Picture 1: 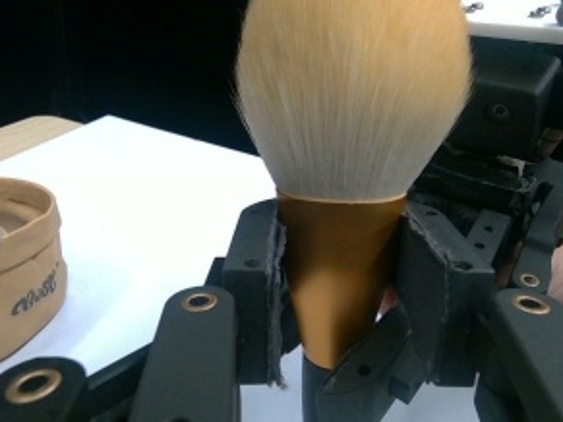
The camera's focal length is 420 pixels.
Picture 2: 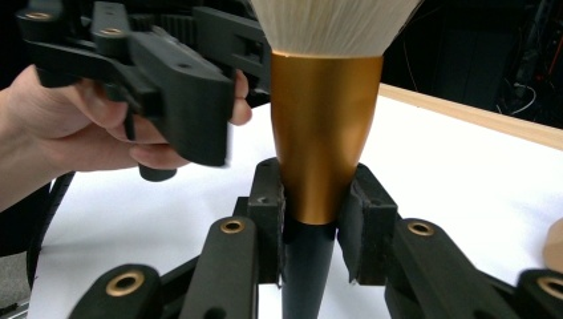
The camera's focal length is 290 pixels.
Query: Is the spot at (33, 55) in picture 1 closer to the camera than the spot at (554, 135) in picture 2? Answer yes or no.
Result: no
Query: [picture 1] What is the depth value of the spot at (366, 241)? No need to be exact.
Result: 0.08 m
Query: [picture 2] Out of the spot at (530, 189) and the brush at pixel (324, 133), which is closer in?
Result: the brush at pixel (324, 133)
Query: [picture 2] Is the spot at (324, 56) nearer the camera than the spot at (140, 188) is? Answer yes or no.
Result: yes
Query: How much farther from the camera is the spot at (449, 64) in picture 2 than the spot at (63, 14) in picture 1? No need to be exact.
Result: 0.20 m
